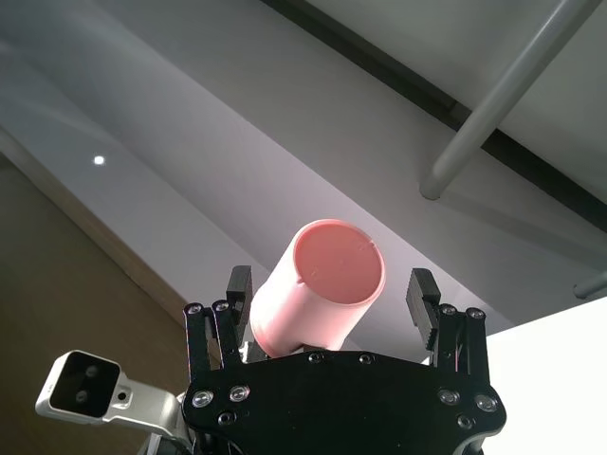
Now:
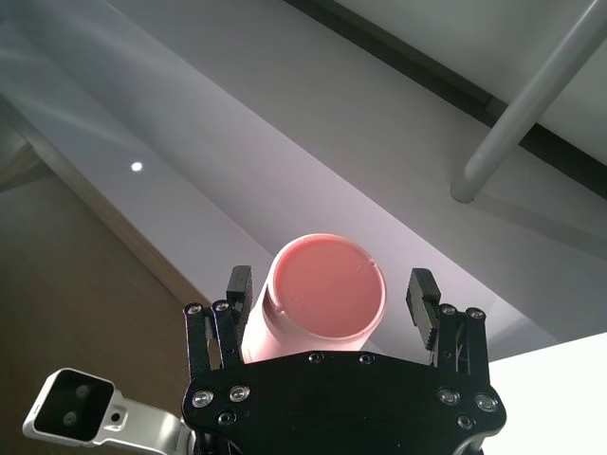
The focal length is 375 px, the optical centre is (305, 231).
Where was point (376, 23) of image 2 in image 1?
[349, 28]
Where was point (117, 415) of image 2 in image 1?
[123, 394]
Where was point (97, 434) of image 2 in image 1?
[107, 411]
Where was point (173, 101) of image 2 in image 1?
[147, 97]
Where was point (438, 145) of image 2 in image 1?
[408, 146]
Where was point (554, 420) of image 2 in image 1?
[512, 390]
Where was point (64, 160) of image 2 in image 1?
[26, 154]
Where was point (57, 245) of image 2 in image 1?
[19, 243]
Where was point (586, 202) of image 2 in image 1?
[539, 200]
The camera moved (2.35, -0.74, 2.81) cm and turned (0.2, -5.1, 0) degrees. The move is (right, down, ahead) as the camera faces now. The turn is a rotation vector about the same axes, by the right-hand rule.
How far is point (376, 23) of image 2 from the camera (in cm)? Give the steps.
In image 1: (349, 28)
Lens distortion: small
Without the rotation = (349, 28) rotated by (-0.2, 5.1, 0) degrees = (383, 27)
Shift in x = 383 - 376 = 7 px, too small to triangulate
Depth ≈ 88.2 cm
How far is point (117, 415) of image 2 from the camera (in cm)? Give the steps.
In image 1: (123, 394)
Lens distortion: small
Without the rotation = (123, 394) rotated by (-0.2, 5.1, 0) degrees = (162, 389)
Shift in x = 162 - 117 = 45 px
Pixels from centre = 162 - 305 = -143 px
Depth = (focal length * move right - pixels from centre * move ahead) / shift = (375 * 2.35 - (-143) * 2.81) / 45 = (881.25 - (-401.83)) / 45 = 1283.08 / 45 = 28.5 cm
